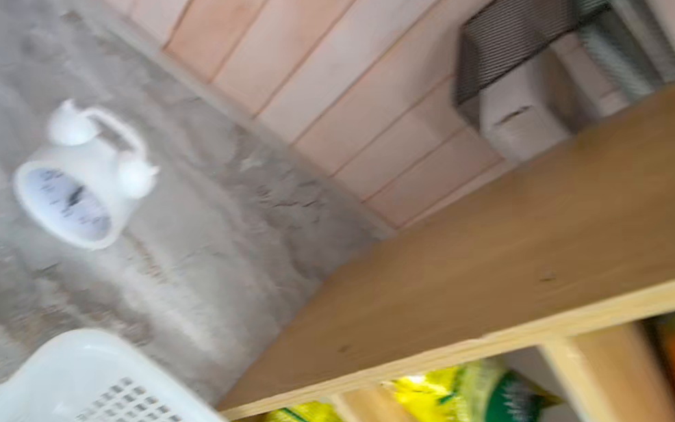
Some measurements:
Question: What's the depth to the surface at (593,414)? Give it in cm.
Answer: 21.3cm

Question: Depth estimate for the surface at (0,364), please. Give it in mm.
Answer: 315mm

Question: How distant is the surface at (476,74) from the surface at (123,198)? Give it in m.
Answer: 0.315m

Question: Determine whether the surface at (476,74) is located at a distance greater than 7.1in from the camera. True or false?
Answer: true

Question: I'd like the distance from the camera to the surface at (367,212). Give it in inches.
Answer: 26.8in

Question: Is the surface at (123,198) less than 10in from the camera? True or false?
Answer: false

